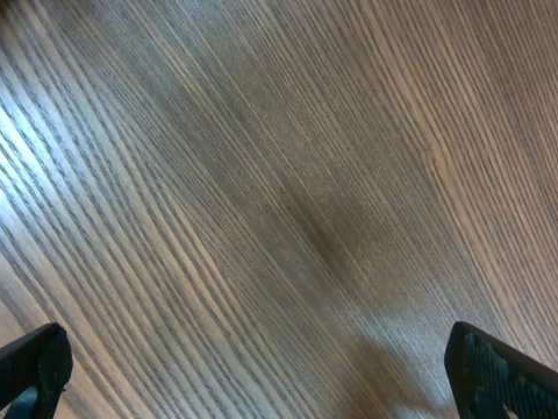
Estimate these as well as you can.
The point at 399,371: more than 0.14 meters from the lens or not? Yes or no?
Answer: Yes
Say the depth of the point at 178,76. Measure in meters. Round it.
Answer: 0.18 meters
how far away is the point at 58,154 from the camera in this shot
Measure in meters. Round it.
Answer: 0.18 meters
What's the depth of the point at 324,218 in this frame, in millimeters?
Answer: 202 millimeters
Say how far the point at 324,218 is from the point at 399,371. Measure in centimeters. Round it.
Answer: 11 centimeters
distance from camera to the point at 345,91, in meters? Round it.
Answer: 0.19 meters
